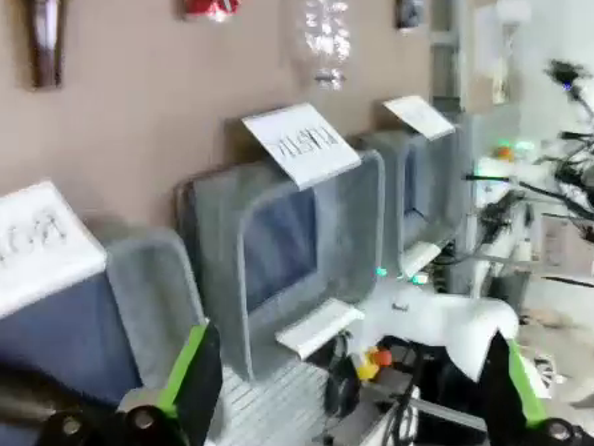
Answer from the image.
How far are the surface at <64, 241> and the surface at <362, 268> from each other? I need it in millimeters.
467 mm
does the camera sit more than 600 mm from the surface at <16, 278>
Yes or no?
no
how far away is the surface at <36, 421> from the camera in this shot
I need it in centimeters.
34.5 cm
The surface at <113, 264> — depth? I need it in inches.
16.2 in
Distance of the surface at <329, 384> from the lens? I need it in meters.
0.966 m
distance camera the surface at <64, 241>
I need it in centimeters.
32.9 cm
